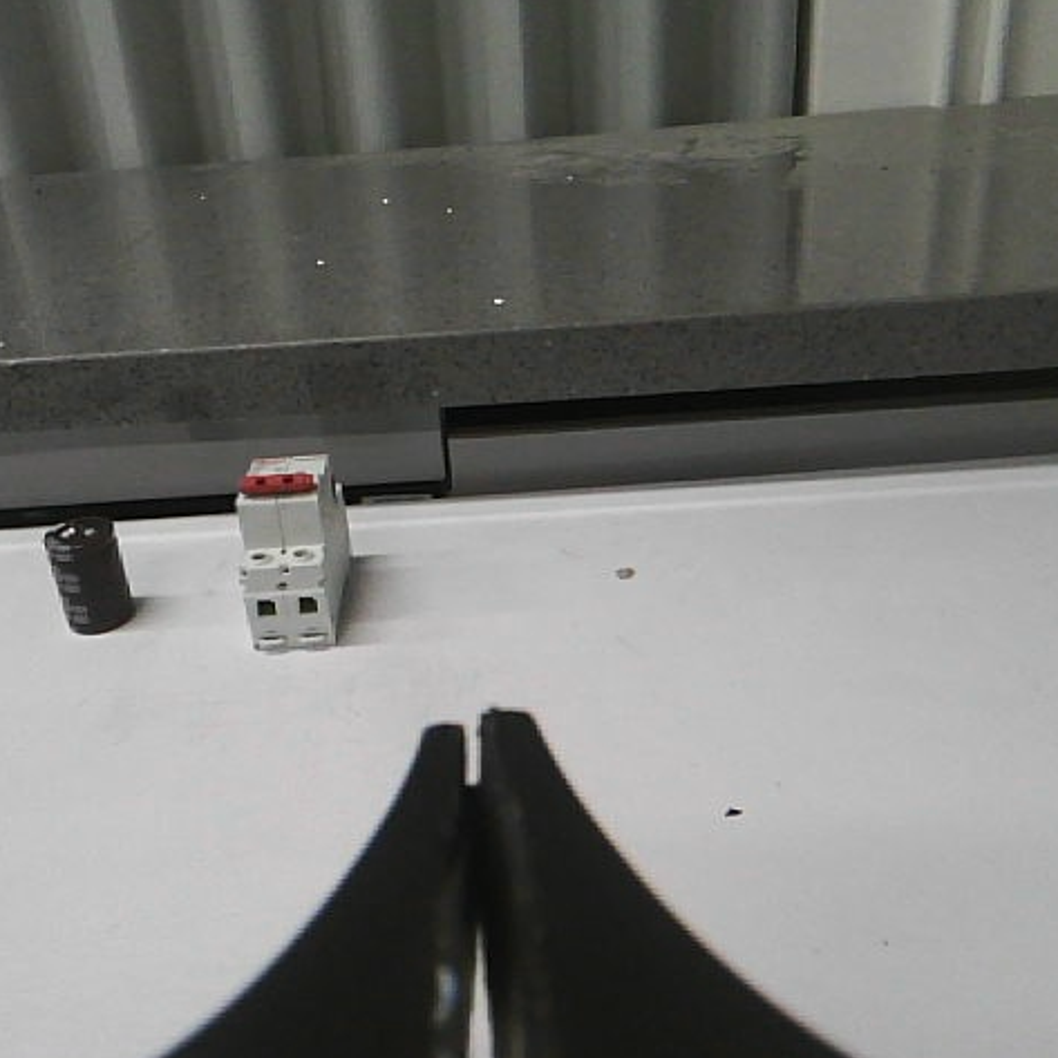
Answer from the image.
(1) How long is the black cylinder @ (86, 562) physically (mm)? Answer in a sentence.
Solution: The object referred to as the black cylinder @ (86, 562) is roughly 51 mm long.
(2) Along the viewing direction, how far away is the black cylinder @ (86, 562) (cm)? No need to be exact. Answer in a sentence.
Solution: Relative to the camera, the black cylinder @ (86, 562) sits at a depth of 49 cm.
